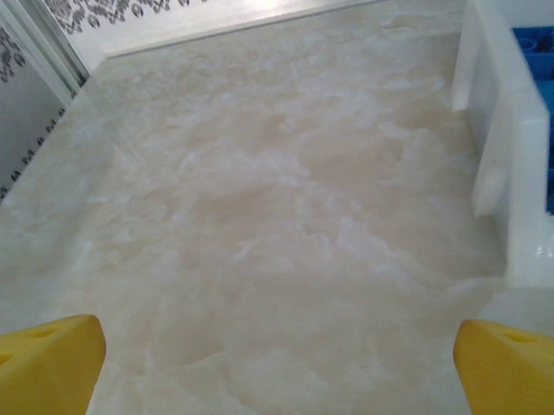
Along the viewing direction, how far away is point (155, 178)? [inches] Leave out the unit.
11
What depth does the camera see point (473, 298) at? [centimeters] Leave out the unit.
17
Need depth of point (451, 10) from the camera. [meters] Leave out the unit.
0.34
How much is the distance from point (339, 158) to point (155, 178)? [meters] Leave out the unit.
0.14
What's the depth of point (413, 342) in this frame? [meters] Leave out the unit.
0.16
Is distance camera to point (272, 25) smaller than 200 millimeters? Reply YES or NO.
NO
